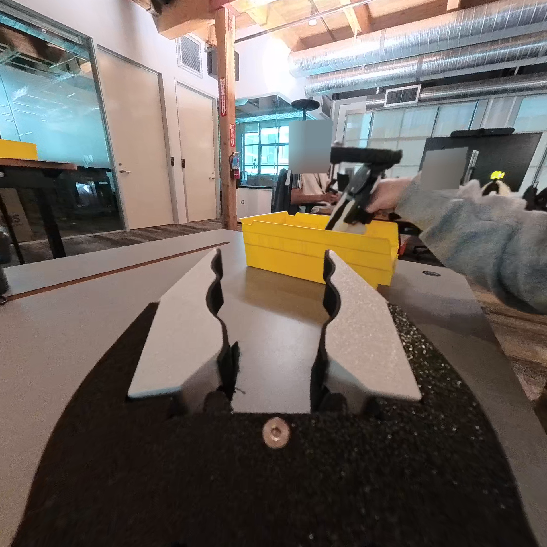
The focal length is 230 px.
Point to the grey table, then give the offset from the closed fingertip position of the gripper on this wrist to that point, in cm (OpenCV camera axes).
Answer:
(74, 310), offset (-26.5, 6.5, 15.3)

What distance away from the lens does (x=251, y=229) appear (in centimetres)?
45.4

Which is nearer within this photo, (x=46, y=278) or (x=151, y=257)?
(x=46, y=278)

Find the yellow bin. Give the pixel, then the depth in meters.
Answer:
(295, 251), 0.428 meters

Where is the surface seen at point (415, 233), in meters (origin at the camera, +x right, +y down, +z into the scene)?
(1.148, -0.325, 1.851)

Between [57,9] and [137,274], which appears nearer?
[137,274]

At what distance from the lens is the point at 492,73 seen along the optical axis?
168.47 inches

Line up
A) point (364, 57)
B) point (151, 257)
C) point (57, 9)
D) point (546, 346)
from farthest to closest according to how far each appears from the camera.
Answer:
point (364, 57)
point (57, 9)
point (546, 346)
point (151, 257)

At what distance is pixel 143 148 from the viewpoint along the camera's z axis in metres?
3.725

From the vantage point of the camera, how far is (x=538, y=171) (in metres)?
4.342

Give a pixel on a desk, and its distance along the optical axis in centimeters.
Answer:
(272, 319), 30.9 centimeters

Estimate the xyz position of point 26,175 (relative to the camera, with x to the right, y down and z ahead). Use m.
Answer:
(-1.275, -0.506, 1.187)

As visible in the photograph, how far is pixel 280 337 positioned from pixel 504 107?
7200 millimetres

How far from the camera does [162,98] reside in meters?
3.766

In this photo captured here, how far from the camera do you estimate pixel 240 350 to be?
9.83 inches

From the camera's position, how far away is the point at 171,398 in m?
0.060

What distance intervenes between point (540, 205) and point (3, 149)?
17.386 feet

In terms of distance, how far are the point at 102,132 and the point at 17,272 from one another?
398.5cm

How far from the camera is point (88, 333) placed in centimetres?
26.3

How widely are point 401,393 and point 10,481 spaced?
21.9 centimetres
